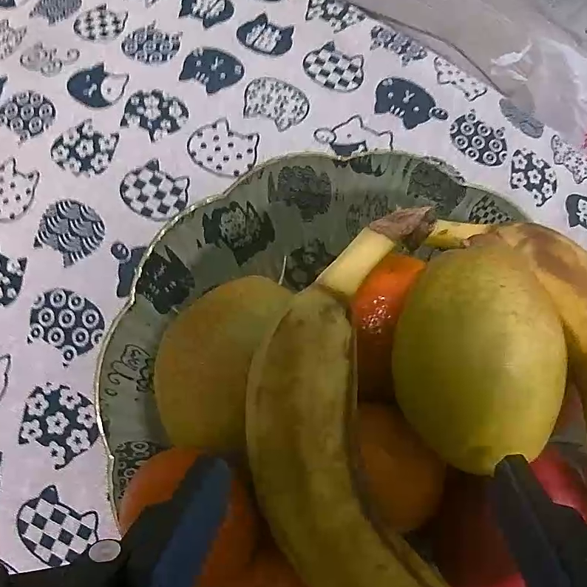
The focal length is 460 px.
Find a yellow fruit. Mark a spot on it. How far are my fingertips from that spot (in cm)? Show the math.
Where the fingertips would meet: pixel (357, 459), depth ≈ 13.1 cm
Yellow fruit: pixel (477, 340), depth ≈ 13.3 cm
Ahead = object depth - fingertip depth = 13.3 - 13.1 = 0.2 cm
Right of the fingertips ≈ 3.6 cm
Down from the fingertips ≈ -3.5 cm
Distance = sqrt(ahead^2 + right^2 + down^2) = sqrt(0.2^2 + 3.6^2 + (-3.5)^2) = 5.0 cm
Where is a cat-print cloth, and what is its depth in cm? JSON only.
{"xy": [13, 97], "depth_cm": 19.0}
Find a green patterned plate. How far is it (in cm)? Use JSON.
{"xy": [284, 220], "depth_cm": 24.3}
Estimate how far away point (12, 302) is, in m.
0.18
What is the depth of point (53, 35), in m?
0.20
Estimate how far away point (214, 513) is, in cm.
10.2
